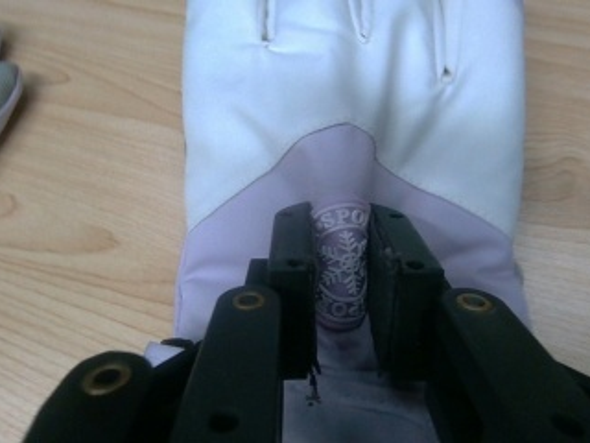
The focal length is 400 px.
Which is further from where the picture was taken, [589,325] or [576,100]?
[576,100]

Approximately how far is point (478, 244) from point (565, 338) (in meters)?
0.04

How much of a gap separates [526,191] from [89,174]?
164 mm

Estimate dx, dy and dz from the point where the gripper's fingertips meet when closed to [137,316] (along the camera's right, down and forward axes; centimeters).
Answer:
(-6.3, 2.6, 2.4)

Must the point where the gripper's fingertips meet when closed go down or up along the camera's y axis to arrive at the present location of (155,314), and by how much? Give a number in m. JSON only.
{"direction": "down", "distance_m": 0.025}

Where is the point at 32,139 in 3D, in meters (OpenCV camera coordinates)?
(-0.115, -0.036, 0.175)

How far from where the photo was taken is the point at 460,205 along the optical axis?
0.11 metres

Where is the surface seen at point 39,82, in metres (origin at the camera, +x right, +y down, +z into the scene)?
(-0.121, -0.066, 0.189)

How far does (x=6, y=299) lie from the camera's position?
5.76 inches

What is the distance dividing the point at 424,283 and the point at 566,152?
0.332 feet

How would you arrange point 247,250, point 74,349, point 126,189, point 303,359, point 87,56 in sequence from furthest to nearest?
point 87,56, point 126,189, point 74,349, point 247,250, point 303,359

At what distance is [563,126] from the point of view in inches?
5.49

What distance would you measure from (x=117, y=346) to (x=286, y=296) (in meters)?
0.09

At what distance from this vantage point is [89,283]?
5.67 inches

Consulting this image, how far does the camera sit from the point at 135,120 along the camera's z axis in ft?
0.56

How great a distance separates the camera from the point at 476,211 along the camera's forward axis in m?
0.10

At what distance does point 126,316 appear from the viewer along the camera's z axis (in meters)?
0.14

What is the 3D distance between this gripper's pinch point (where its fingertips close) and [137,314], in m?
0.07

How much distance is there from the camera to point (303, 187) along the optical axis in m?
0.10

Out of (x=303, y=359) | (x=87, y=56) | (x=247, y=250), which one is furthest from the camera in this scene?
(x=87, y=56)

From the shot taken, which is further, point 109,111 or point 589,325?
point 109,111

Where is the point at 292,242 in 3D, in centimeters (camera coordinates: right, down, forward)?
(-0.1, 0.4, 8.1)

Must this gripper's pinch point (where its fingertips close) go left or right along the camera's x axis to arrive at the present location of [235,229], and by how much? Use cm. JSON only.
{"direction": "left", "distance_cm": 2.5}

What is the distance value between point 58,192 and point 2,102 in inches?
1.92

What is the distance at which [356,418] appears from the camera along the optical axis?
8.0cm

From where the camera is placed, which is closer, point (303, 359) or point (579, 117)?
point (303, 359)

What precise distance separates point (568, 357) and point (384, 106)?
87mm
